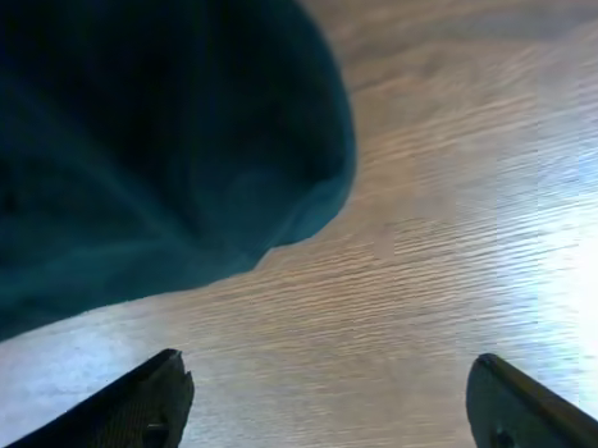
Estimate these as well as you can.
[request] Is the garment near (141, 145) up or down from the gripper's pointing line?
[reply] up
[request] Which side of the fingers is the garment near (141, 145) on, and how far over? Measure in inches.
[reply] 3.1 inches to the left
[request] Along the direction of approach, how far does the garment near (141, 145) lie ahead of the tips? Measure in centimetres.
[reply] around 9.9 centimetres
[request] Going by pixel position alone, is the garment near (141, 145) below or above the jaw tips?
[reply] above
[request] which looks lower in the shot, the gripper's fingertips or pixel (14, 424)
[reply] pixel (14, 424)
